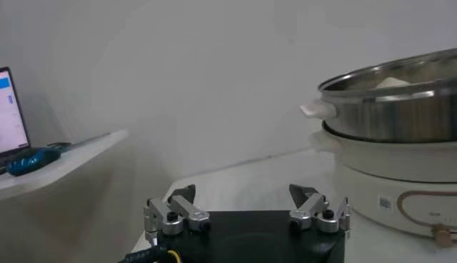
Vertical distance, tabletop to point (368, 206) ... 3.6 cm
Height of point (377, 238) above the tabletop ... 0.0 cm
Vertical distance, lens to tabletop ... 28.3 cm
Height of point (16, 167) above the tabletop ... 22.8 cm
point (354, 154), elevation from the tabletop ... 11.9 cm
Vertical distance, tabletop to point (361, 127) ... 16.4 cm
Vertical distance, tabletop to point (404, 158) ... 12.6 cm
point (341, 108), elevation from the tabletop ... 19.2 cm
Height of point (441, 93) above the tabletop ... 20.5 cm
